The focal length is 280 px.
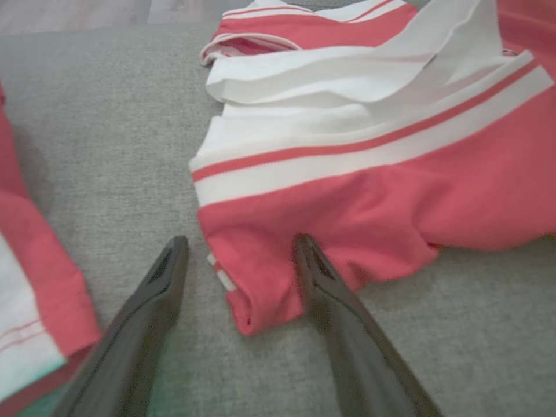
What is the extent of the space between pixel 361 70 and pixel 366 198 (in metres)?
0.06

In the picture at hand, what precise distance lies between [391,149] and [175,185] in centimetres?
8.5

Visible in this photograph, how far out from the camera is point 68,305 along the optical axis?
0.233 ft

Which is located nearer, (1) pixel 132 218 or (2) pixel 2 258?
(2) pixel 2 258

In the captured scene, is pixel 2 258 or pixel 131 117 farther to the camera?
pixel 131 117

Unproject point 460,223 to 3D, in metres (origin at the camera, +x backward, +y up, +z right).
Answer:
(-0.103, -0.005, 0.061)

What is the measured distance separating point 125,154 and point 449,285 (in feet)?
0.45

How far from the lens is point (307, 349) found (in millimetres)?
84

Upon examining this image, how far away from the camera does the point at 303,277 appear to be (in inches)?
3.48

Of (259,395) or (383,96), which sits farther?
(383,96)

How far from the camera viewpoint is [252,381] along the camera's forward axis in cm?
7.7

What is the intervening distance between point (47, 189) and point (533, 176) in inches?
7.26

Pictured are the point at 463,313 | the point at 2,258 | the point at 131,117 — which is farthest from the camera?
the point at 131,117

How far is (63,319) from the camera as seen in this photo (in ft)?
0.22

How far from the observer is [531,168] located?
112 millimetres

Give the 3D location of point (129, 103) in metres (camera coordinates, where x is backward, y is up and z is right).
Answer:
(-0.140, 0.055, -0.077)

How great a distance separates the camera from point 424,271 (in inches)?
4.11

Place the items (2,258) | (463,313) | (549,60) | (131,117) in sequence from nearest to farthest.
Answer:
(2,258) < (463,313) < (131,117) < (549,60)

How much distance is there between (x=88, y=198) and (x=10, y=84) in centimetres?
11.6

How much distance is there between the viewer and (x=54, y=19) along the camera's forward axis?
0.98 meters

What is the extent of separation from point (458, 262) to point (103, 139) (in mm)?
154

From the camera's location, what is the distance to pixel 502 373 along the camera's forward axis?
8.9cm

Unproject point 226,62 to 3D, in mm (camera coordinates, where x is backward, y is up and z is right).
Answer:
(-141, 73, -26)
